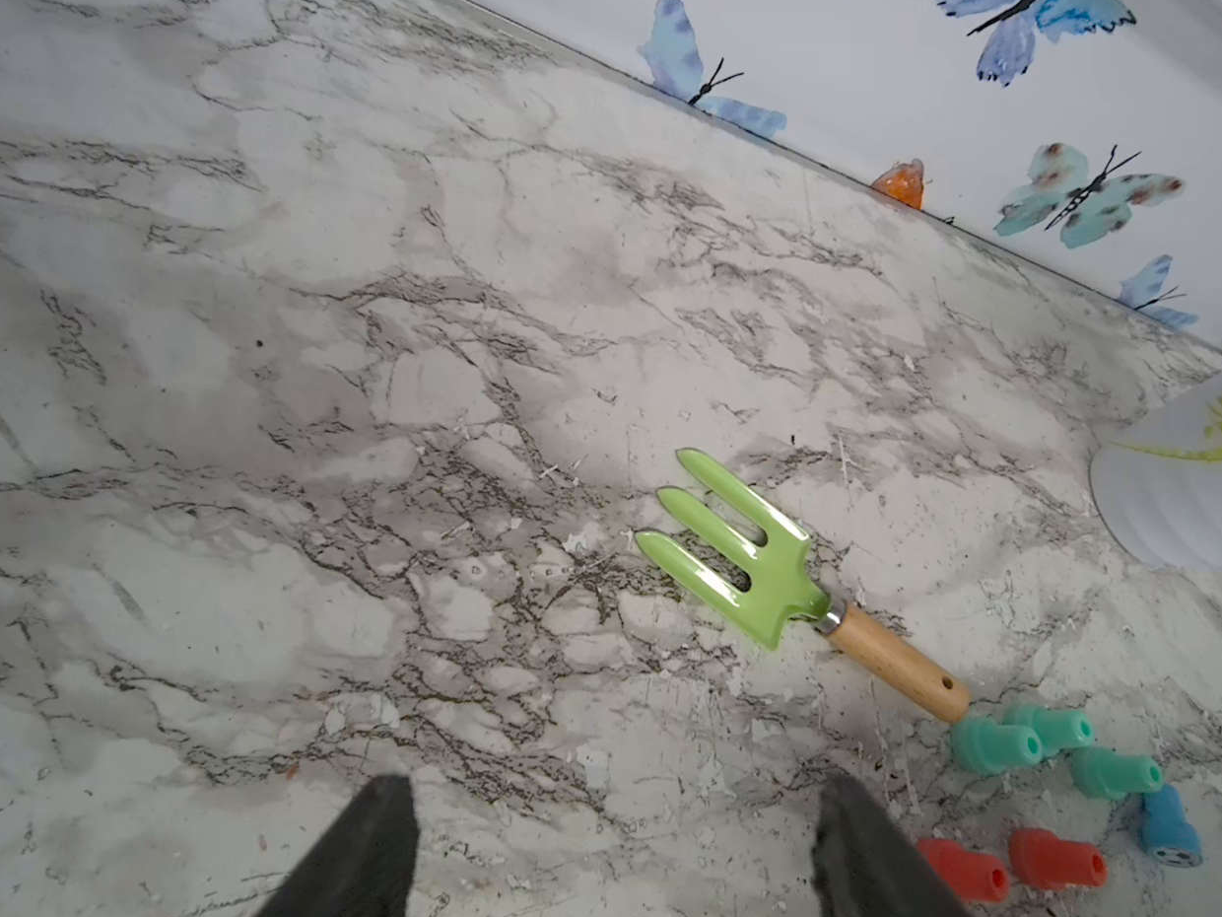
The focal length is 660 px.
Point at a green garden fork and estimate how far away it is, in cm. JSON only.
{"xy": [785, 597], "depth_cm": 34.6}
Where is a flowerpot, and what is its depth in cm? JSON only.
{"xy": [1205, 515], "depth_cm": 44.0}
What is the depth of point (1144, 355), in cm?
63.5
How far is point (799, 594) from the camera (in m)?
0.350
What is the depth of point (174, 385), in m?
0.268
